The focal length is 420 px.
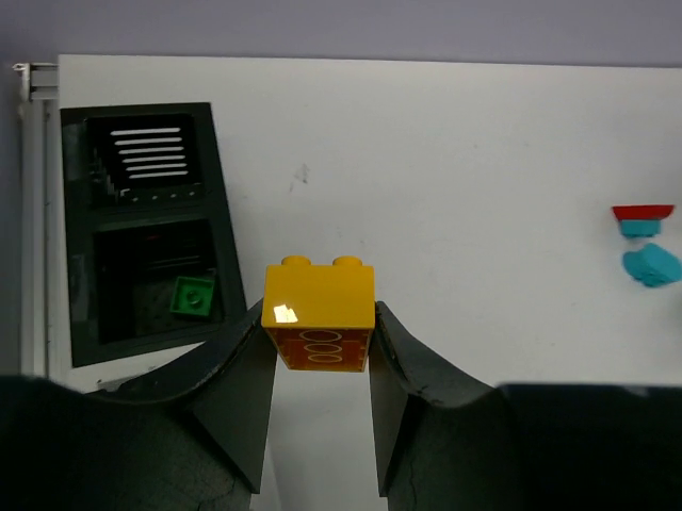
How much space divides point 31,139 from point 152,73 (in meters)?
0.15

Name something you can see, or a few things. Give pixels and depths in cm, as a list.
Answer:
- yellow brick [320, 297]: 11.6 cm
- green brick [192, 297]: 36.5 cm

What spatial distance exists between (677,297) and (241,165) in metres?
0.58

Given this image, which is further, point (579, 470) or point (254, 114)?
point (254, 114)

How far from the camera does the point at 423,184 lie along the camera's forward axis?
1.684 ft

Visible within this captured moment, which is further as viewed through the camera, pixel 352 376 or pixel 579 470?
pixel 352 376

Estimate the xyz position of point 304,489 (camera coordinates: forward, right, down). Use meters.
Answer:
(0.364, -0.031, 0.203)

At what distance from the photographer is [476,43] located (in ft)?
1.92

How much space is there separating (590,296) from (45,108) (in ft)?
2.20

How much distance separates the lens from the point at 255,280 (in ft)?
1.38

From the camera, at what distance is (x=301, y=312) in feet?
0.38

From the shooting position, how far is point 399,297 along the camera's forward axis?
45.2 centimetres

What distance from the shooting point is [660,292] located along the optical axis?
0.54 metres

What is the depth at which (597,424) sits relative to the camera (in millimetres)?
32

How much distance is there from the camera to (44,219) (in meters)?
0.41

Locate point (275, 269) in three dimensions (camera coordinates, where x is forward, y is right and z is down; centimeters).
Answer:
(12.0, -1.8, 0.3)

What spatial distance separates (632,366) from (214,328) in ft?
1.61

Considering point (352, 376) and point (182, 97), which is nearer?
point (352, 376)
